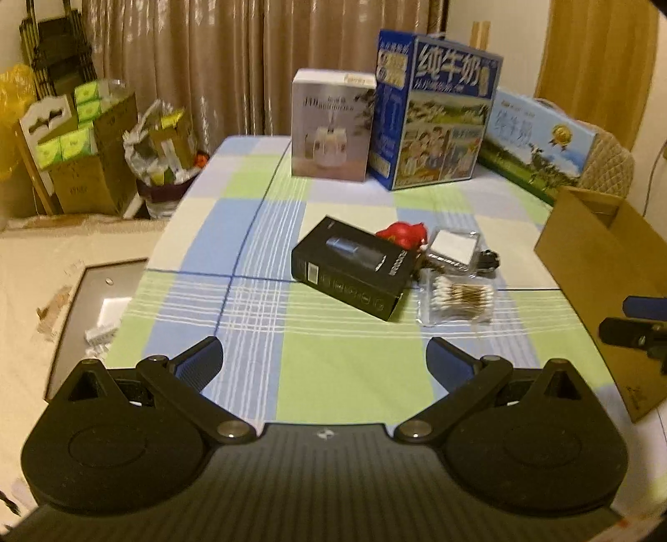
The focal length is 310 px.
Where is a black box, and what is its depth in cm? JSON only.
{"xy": [353, 266], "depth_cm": 32.8}
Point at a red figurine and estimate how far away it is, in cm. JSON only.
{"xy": [408, 236], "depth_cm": 38.2}
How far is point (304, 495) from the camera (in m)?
0.042
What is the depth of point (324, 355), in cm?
29.7
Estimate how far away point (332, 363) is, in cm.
29.0
